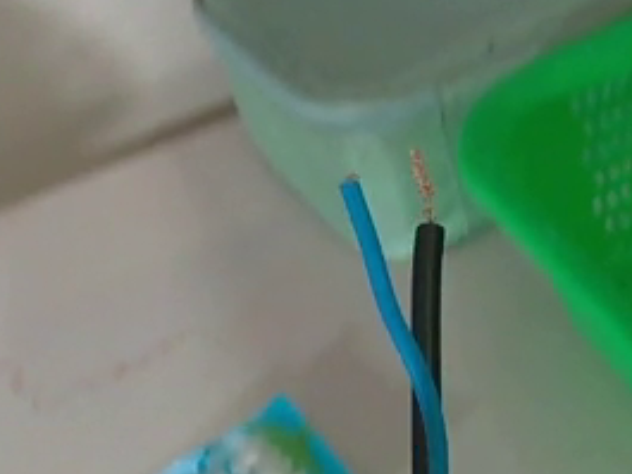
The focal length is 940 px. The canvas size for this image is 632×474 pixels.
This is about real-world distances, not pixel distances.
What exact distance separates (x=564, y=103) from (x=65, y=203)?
345 millimetres

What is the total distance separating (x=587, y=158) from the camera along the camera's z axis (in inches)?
15.78

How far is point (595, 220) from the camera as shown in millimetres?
412

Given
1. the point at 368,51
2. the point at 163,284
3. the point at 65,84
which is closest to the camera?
the point at 368,51

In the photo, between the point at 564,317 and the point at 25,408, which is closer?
the point at 564,317

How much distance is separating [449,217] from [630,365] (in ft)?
0.667

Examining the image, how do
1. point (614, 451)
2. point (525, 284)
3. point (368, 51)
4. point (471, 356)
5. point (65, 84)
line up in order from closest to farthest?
1. point (614, 451)
2. point (471, 356)
3. point (525, 284)
4. point (368, 51)
5. point (65, 84)

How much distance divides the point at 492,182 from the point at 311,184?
0.173 m

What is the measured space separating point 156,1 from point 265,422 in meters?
0.352

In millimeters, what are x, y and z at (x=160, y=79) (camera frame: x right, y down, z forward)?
(-105, -107, 676)

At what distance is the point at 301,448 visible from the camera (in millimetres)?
378

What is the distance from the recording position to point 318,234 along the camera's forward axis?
51.0 centimetres

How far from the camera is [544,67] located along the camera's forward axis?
0.387 m

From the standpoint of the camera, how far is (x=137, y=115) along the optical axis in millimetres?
685

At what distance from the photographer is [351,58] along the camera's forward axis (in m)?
0.462

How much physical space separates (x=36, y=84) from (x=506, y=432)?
0.426 metres

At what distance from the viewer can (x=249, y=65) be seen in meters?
0.489

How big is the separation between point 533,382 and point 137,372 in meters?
0.194

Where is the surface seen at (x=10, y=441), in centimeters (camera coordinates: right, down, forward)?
(-14.4, 9.7, 45.2)

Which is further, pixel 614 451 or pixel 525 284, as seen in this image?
pixel 525 284

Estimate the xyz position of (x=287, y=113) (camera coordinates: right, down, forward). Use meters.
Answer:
(-0.013, -0.060, 0.471)

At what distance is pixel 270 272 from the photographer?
49.7 centimetres

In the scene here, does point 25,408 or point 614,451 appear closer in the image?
point 614,451
